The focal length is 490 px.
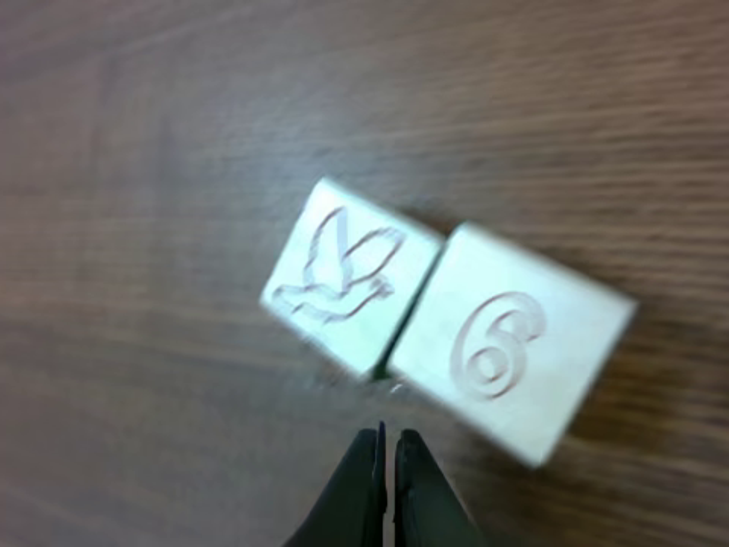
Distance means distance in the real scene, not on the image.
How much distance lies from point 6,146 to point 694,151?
0.262 metres

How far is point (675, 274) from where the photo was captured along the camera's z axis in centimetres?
9.4

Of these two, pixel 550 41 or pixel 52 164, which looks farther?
pixel 52 164

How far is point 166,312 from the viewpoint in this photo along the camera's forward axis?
0.538 ft

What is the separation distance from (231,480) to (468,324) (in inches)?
3.87

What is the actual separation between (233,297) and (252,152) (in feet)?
0.145

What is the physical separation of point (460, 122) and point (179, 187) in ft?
0.319

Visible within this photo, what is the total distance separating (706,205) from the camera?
92 millimetres

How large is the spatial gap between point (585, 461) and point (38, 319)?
0.662 feet

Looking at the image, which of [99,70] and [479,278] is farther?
[99,70]

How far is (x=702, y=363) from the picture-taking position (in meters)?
0.090

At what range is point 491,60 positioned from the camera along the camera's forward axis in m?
0.117

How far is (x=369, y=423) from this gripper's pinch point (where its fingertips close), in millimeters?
29

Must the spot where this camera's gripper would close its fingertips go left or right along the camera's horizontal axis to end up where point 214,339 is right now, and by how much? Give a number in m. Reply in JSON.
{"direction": "left", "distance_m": 0.050}

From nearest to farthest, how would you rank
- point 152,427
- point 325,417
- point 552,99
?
point 552,99, point 325,417, point 152,427

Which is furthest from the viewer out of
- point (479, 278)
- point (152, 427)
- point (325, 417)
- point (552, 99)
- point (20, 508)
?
point (20, 508)

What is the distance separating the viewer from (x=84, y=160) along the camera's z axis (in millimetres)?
195

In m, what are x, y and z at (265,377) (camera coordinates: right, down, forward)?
(-0.028, 0.029, 0.141)

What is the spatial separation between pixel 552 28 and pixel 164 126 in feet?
0.422

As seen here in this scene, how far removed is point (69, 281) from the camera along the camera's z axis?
0.630 ft

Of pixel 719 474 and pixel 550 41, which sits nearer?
pixel 719 474

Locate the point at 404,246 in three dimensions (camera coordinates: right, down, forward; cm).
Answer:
(0.7, -0.5, 8.9)

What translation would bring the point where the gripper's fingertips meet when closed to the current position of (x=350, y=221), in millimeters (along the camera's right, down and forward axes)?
(-7, -45, 1)

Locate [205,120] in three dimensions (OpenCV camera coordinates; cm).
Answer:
(-5.2, -5.0, 16.3)

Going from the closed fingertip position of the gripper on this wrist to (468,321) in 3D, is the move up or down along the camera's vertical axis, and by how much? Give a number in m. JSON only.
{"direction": "up", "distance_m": 0.027}

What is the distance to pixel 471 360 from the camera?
81 mm

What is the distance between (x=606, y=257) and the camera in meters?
0.100
